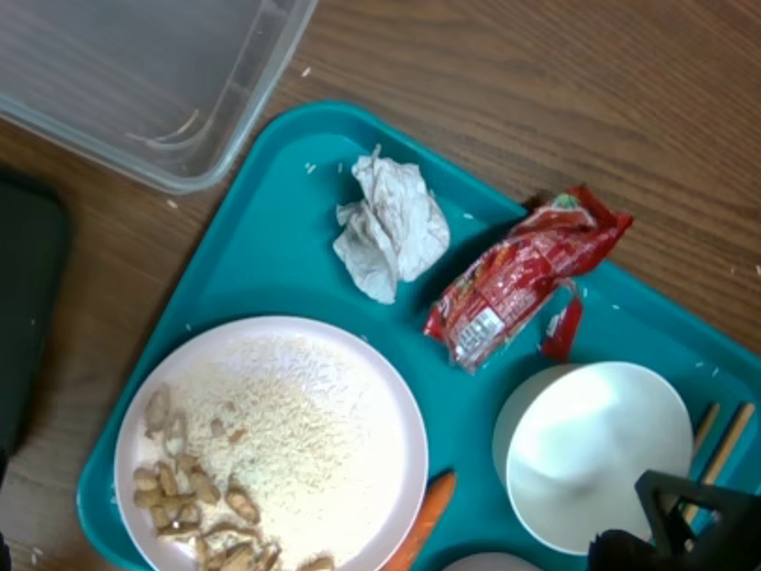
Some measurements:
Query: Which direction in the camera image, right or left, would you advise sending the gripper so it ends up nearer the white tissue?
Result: right
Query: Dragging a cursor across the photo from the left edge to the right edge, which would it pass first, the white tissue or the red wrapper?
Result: the white tissue
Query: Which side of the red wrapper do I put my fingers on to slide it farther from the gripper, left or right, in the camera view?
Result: left
